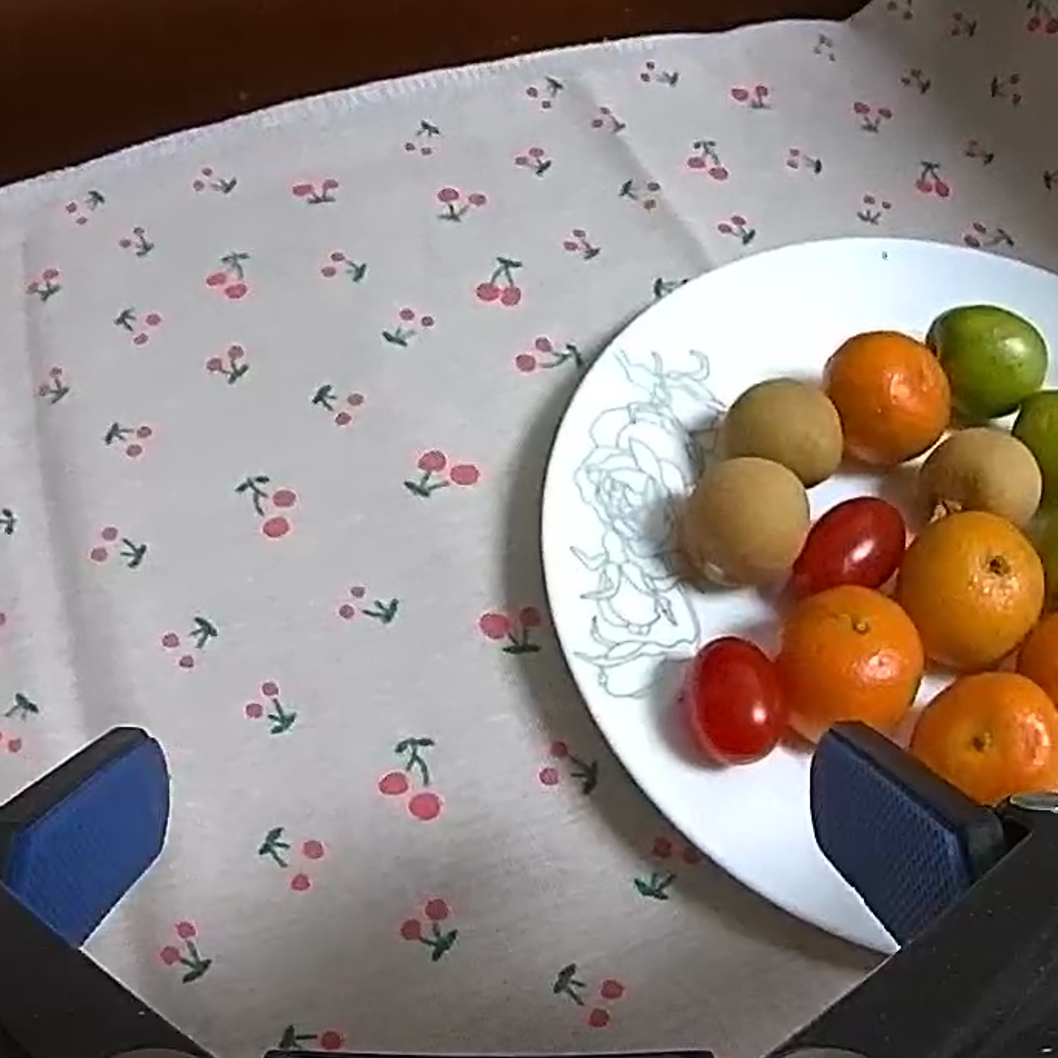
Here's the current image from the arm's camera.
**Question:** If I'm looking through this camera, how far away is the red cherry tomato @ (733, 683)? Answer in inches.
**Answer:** 8.6 inches or so.

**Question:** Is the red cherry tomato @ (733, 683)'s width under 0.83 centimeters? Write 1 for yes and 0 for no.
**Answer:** 0

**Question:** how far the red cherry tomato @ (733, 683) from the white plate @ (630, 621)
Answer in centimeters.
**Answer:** Looks like 3.2 centimeters.

